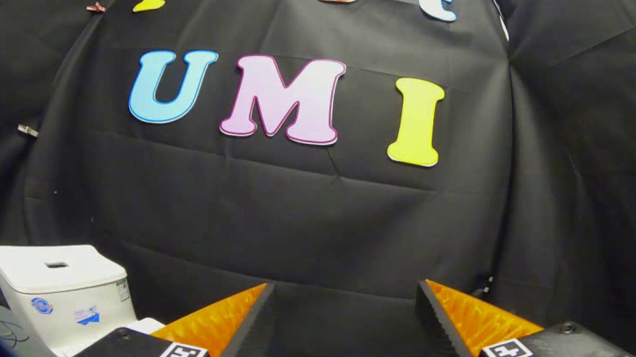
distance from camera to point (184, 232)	33 inches
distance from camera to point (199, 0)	38 inches
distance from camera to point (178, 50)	37 inches
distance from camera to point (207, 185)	33 inches
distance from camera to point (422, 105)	32 inches
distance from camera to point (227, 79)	35 inches
